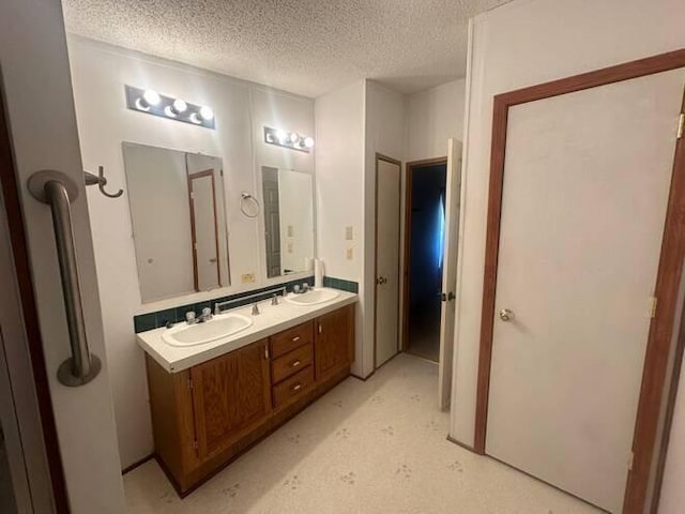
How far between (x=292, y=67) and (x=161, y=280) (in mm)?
1711

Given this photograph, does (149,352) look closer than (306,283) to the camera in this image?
Yes

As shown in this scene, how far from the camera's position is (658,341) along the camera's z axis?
1.31 meters

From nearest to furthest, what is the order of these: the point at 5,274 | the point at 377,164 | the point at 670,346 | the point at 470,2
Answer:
the point at 5,274 → the point at 670,346 → the point at 470,2 → the point at 377,164

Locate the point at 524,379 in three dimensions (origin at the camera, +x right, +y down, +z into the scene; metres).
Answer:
(1.02, 0.68, 1.70)

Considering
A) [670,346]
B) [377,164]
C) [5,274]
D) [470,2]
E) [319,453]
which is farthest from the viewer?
[377,164]

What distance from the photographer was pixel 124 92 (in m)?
1.75

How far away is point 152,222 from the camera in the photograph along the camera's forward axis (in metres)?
1.93

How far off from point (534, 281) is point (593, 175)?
565 millimetres

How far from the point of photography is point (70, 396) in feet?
1.88

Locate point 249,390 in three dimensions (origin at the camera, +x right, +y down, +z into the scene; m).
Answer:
(-0.58, 0.83, 1.89)

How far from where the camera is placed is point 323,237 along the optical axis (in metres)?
2.91

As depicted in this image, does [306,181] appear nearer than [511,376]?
No

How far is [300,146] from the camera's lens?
2723 mm

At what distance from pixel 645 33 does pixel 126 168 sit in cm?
260

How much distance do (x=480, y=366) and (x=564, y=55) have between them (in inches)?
65.9

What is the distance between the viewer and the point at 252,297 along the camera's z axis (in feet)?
8.06

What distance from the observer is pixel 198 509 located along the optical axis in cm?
161

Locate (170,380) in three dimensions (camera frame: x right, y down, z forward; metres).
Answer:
(-0.90, 0.65, 1.60)

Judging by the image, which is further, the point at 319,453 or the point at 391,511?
the point at 319,453

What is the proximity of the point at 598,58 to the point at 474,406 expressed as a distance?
75.9 inches

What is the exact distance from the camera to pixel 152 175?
1.91m

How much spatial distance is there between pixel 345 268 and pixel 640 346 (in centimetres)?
195
